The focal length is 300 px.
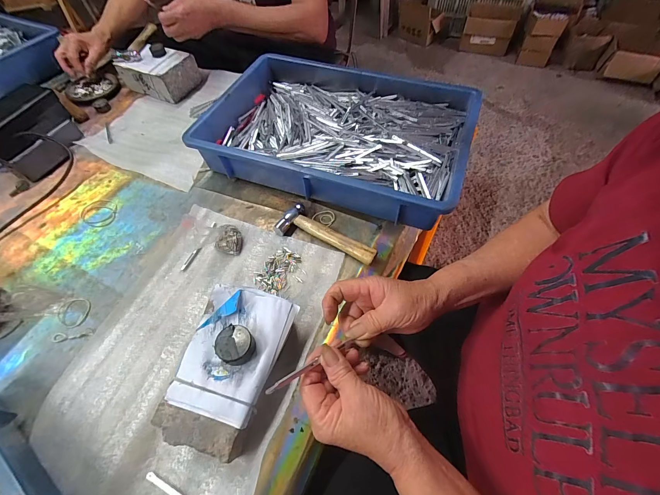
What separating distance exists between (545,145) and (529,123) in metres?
0.137

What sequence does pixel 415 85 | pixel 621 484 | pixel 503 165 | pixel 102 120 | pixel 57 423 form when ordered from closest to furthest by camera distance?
1. pixel 621 484
2. pixel 57 423
3. pixel 415 85
4. pixel 102 120
5. pixel 503 165

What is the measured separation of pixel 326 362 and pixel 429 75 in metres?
1.614

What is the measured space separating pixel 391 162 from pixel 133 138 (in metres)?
0.503

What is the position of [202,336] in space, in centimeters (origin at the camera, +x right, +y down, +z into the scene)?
(-14.3, 9.9, 33.8)

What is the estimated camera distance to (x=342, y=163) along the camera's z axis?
483 mm

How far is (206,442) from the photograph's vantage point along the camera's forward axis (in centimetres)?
28.7

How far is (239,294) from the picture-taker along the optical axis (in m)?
0.357

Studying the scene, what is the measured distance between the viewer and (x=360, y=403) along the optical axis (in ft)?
0.812

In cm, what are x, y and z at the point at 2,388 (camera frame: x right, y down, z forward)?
(-38.3, 16.6, 35.4)

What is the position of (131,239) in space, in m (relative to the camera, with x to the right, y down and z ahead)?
(-0.306, -0.013, 0.465)

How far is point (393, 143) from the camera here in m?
0.483

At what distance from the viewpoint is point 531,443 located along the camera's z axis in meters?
0.214

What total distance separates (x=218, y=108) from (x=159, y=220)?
8.47 inches

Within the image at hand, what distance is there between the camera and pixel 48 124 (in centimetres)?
54.1

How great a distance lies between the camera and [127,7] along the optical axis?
0.773 metres

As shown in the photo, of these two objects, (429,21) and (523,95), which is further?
(429,21)

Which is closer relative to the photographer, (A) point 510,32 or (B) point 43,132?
(B) point 43,132

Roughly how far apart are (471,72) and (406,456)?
1679 mm

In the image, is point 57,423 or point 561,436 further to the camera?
point 57,423

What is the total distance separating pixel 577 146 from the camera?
1.174 m

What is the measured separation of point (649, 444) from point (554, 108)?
1541mm

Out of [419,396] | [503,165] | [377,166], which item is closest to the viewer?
[377,166]
